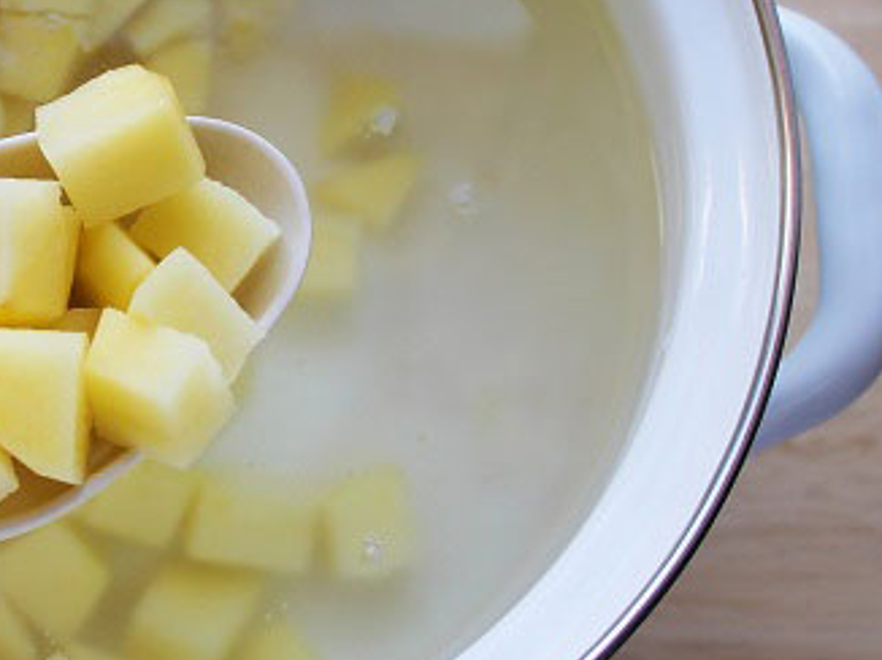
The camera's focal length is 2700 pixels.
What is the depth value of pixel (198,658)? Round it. ~45 cm
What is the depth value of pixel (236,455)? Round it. ~46 cm
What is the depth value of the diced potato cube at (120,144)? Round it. ~40 cm
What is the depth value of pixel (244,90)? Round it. ~47 cm
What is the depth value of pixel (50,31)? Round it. ~47 cm
